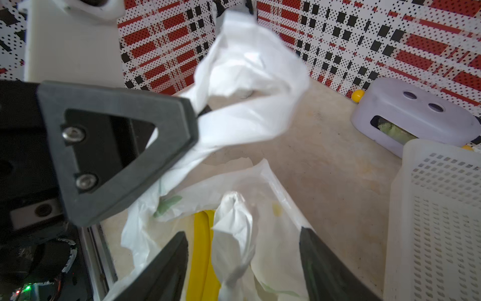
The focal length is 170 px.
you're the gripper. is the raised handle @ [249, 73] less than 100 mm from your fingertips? yes
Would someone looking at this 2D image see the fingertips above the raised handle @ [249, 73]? no
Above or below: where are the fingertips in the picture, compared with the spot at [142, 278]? above
